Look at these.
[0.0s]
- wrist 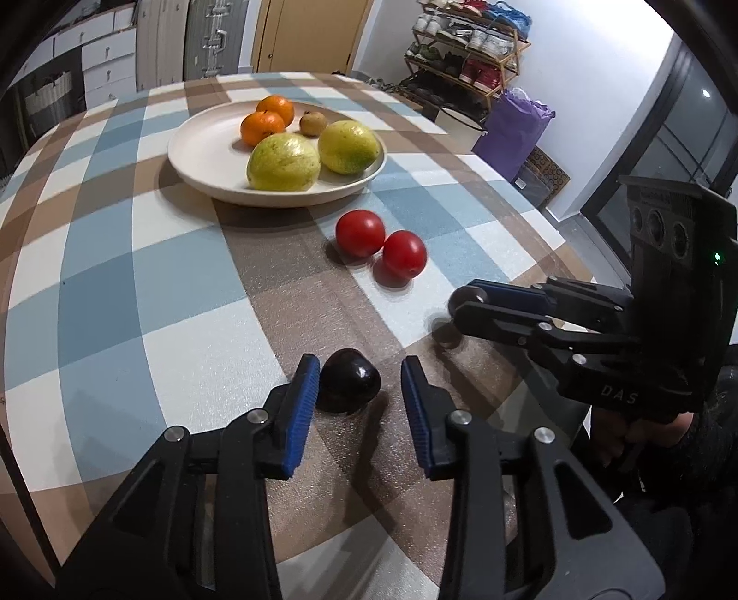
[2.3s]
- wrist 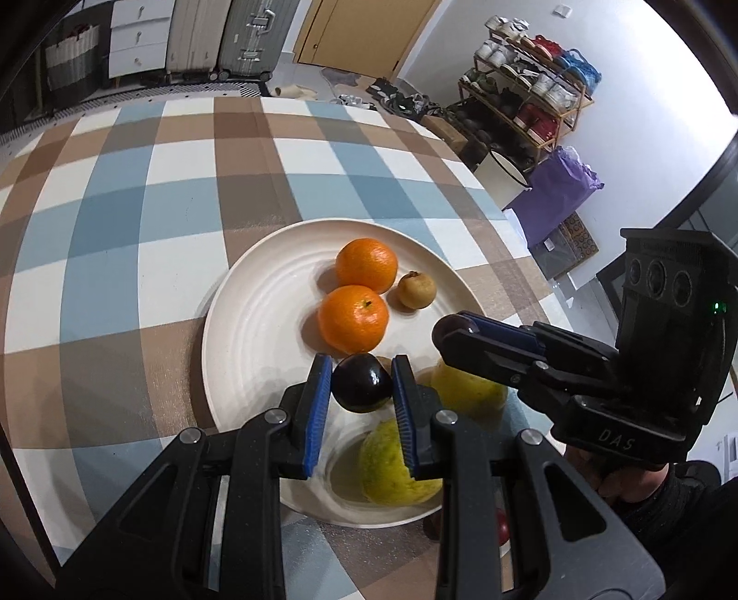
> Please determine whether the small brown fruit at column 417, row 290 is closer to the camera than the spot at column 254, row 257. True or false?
False
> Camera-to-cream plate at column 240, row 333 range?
Approx. 5.7 inches
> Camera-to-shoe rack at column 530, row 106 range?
Approx. 39.4 inches
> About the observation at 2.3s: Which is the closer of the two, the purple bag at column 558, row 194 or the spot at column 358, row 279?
The spot at column 358, row 279
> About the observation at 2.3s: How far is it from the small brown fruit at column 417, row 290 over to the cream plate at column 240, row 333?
Approx. 4.6 inches
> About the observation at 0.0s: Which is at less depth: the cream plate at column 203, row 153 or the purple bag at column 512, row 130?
The cream plate
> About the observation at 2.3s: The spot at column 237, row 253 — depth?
Approx. 7.1 inches
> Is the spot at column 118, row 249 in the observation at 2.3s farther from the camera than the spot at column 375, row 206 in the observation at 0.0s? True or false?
False
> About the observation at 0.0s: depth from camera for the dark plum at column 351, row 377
Approx. 4.6 inches
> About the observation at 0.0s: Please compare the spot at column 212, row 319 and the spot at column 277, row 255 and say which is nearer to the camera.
The spot at column 212, row 319
